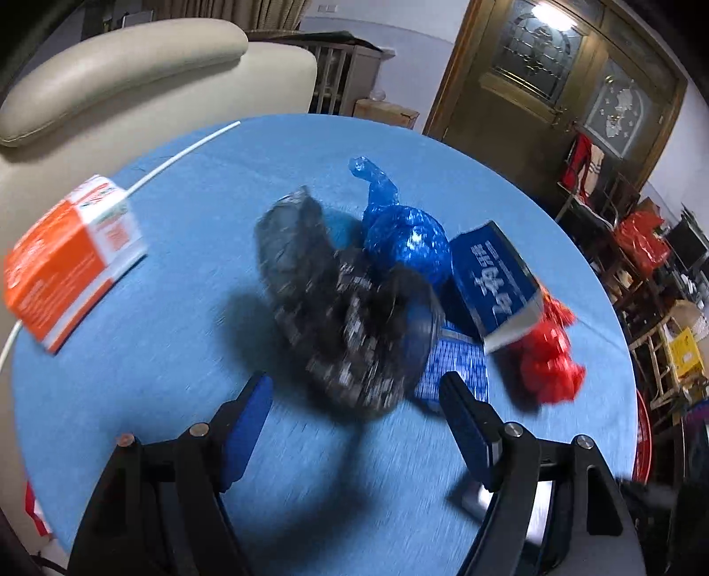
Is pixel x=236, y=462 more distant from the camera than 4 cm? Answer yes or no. yes
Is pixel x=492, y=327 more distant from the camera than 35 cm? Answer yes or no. no
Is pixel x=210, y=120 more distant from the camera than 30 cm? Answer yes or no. yes
